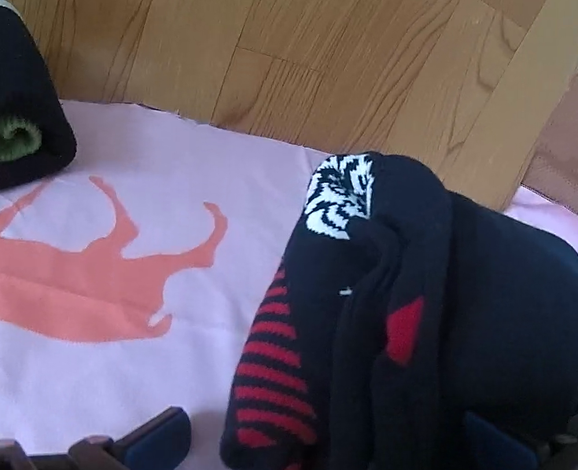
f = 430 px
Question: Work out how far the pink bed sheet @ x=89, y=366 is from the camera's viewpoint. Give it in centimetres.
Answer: About 14.4 cm.

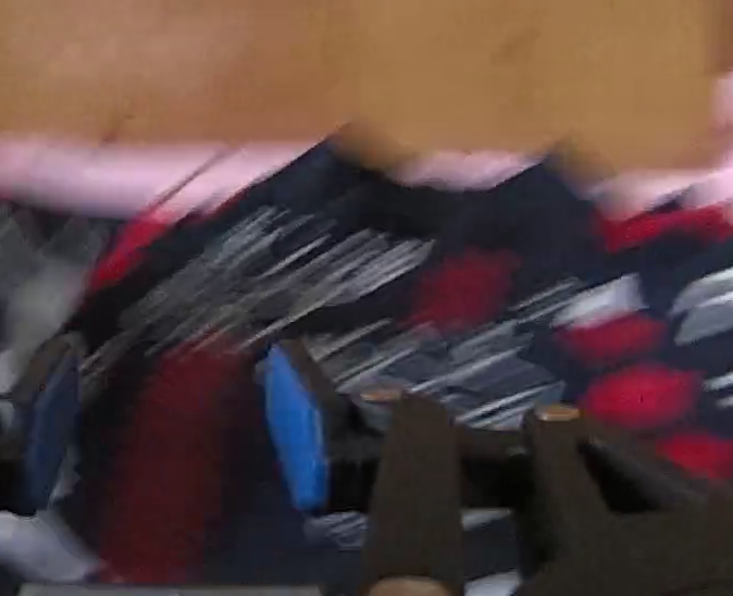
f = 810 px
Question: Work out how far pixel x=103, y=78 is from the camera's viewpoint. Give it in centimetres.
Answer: About 37.6 cm.

